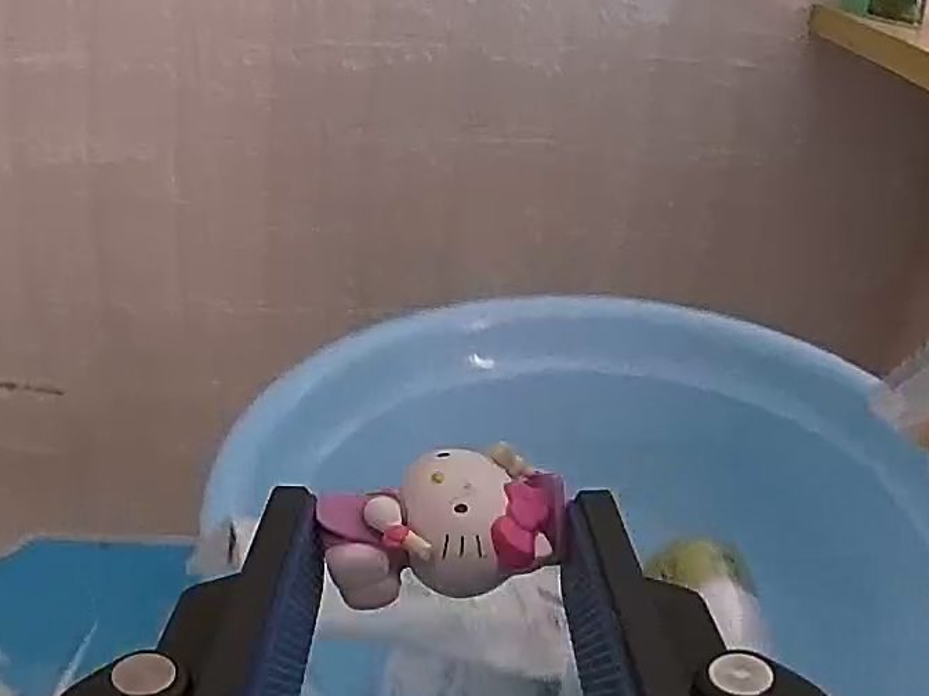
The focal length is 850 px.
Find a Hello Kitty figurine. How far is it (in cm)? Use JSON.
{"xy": [463, 521], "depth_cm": 11.3}
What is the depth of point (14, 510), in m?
0.82
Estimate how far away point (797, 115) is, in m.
0.67
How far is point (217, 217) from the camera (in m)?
0.69
